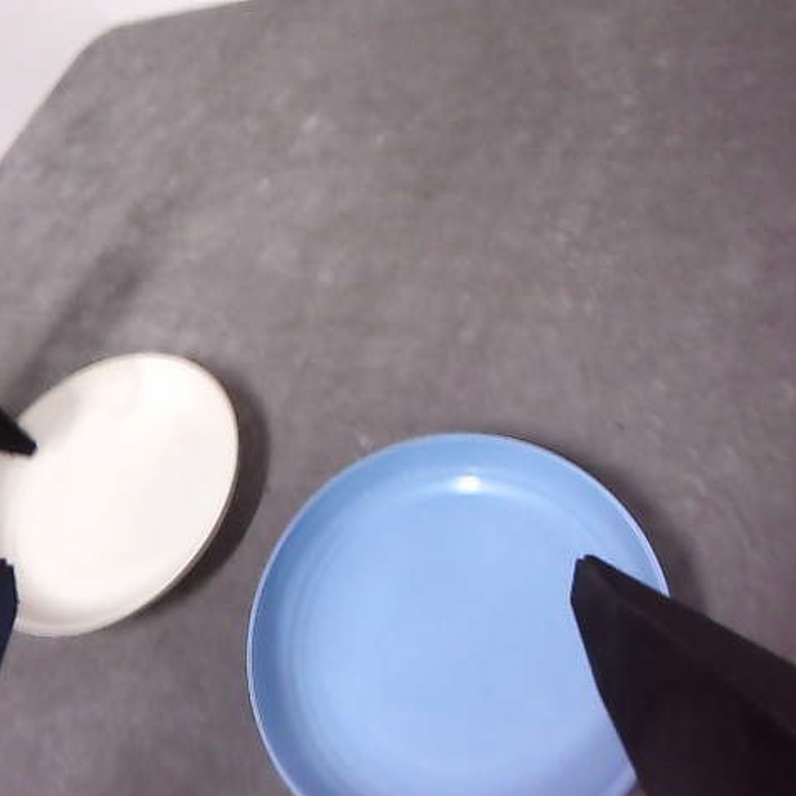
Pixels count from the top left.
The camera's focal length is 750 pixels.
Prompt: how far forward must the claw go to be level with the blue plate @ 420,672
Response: 0.191 m more.

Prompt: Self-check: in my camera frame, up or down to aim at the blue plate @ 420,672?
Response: Down, in its own frame.

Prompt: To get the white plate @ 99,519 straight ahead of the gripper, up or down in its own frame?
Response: Shift down.

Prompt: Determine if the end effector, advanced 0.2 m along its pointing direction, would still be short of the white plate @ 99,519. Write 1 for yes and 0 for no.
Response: 1

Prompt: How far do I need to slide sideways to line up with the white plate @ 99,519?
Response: 0.130 m to the left, approximately.

